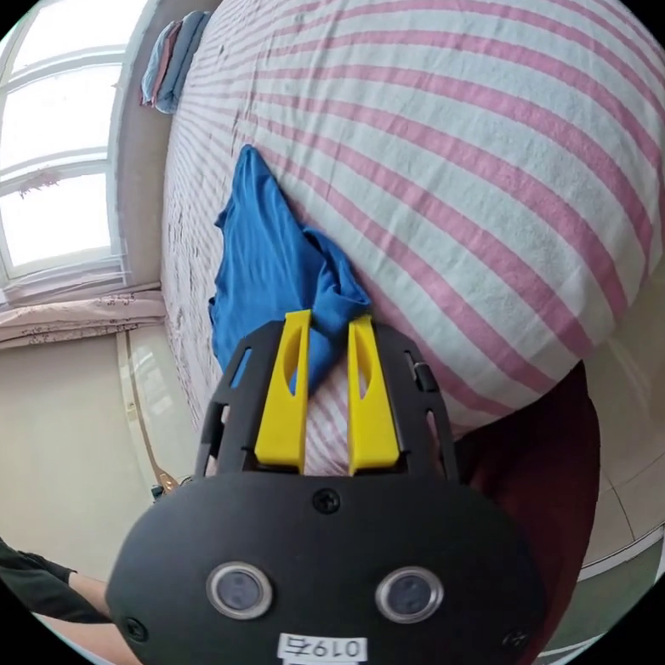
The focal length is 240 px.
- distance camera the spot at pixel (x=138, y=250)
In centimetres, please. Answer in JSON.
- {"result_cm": 245.7}
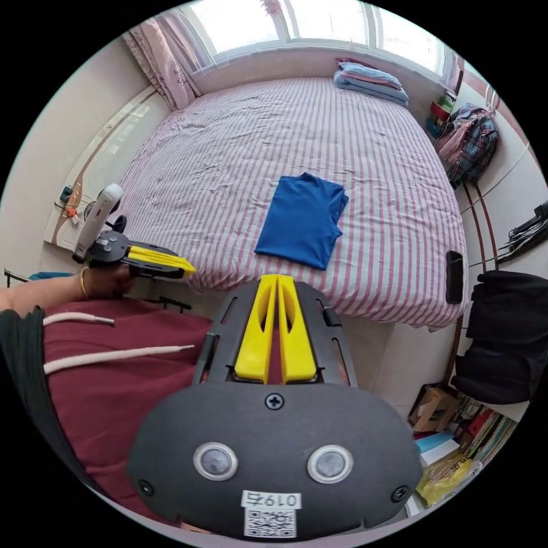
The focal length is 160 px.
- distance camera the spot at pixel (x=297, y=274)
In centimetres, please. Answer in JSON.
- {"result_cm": 62.5}
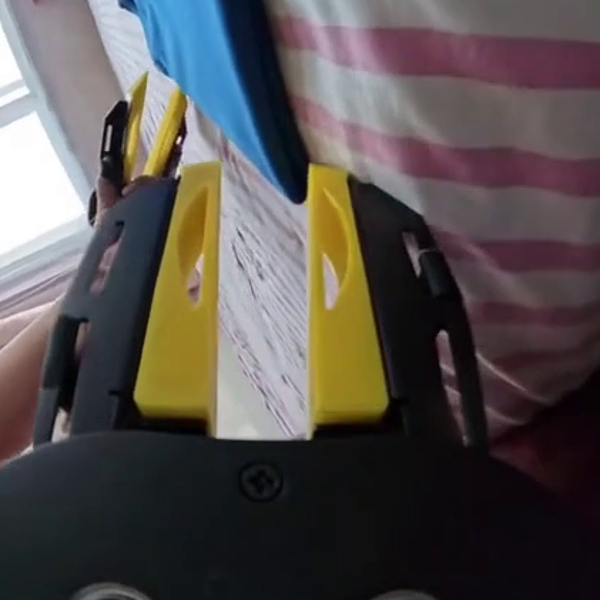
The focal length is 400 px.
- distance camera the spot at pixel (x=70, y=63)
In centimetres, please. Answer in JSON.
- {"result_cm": 236.3}
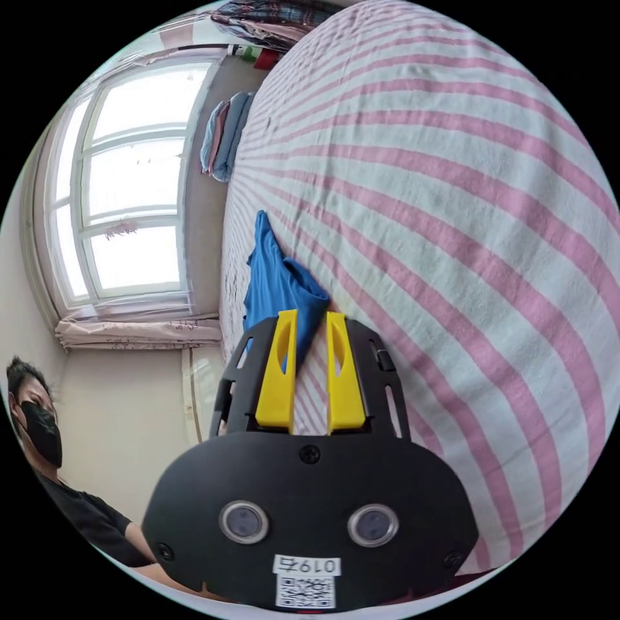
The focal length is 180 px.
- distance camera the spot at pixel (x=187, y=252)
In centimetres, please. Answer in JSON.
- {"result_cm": 237.5}
